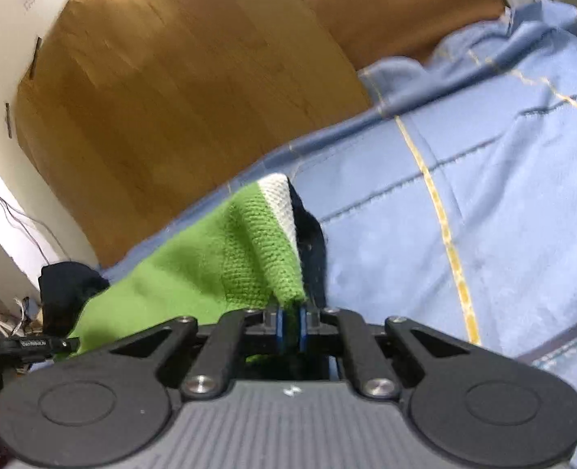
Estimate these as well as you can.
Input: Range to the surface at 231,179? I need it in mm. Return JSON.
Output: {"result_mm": 463}
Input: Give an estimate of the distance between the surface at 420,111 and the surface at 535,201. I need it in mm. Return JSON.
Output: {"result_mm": 219}
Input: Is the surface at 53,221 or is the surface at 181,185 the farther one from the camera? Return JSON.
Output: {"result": "surface at 53,221"}
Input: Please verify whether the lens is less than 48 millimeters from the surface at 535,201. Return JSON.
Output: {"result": false}
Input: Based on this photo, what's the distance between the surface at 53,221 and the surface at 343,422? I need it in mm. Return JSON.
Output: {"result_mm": 812}
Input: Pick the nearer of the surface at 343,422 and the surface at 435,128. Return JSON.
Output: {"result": "surface at 343,422"}
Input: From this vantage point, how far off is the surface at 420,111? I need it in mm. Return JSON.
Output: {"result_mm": 290}
